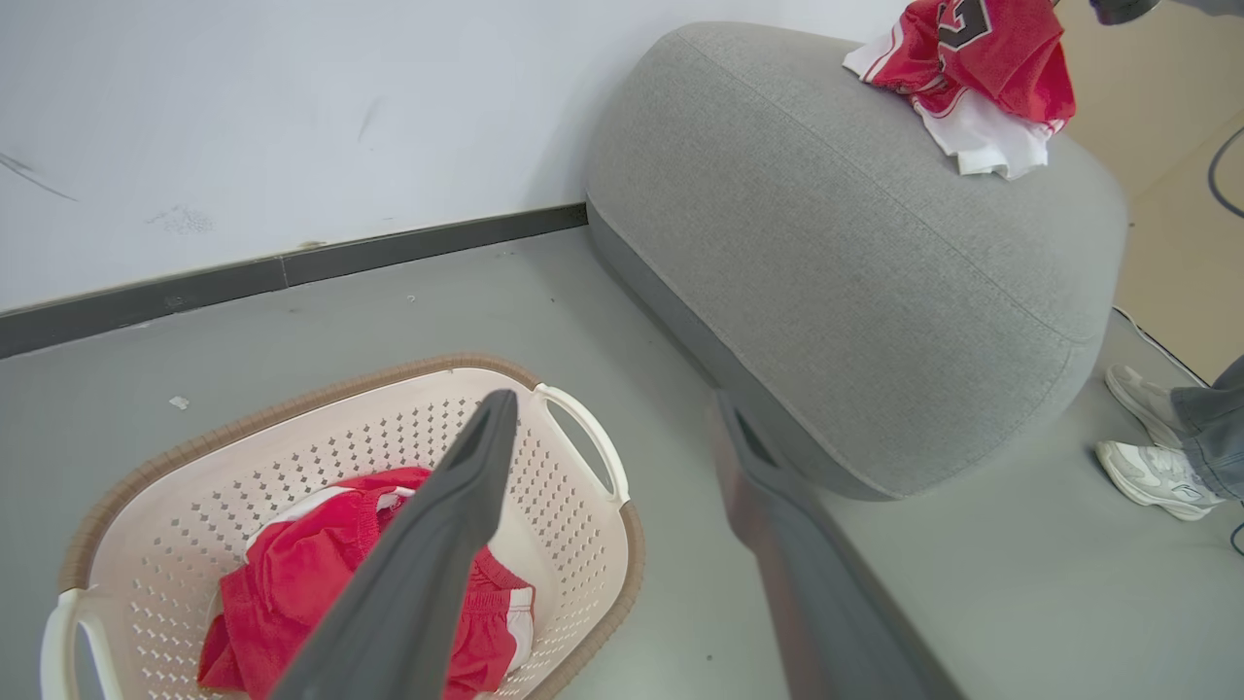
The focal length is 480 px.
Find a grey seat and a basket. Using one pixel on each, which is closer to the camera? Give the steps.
Grey seat: pixel (855, 272), depth ≈ 41.8 cm
Basket: pixel (573, 544), depth ≈ 38.0 cm
Depths: 38.0 < 41.8
Answer: basket
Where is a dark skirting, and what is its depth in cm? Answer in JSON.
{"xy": [293, 262], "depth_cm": 51.2}
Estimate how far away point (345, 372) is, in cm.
48.8
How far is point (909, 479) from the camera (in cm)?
46.0
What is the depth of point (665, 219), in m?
0.547
